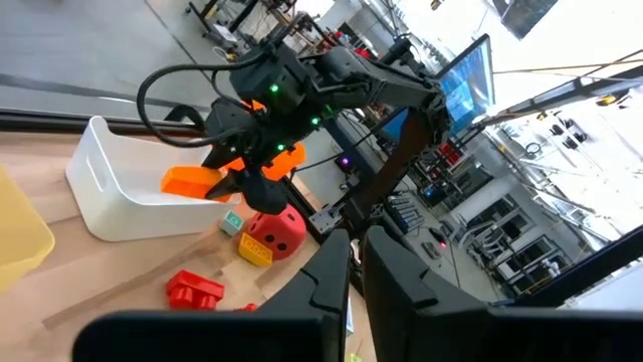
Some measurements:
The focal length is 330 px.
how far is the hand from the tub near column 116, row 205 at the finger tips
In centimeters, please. 34.2
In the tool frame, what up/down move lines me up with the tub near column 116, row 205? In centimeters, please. down: 8.8
